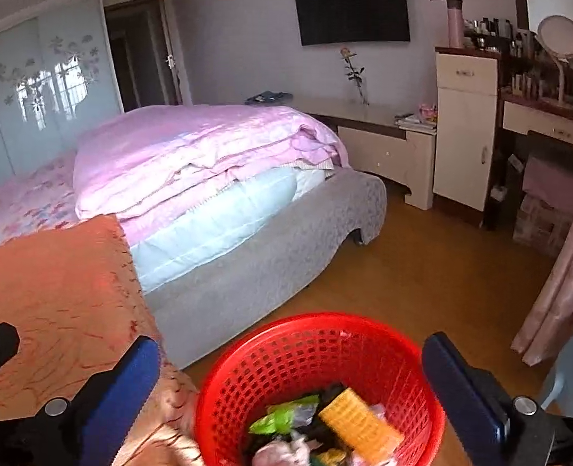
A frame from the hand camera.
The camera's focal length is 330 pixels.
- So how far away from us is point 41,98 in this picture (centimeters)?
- roughly 259.3 cm
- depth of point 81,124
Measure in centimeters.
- roughly 299.8 cm
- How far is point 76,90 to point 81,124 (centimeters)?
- roughly 40.3 cm
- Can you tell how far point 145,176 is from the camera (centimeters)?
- roughly 80.8 cm
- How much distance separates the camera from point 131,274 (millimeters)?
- roughly 441 mm
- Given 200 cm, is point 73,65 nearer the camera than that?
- no
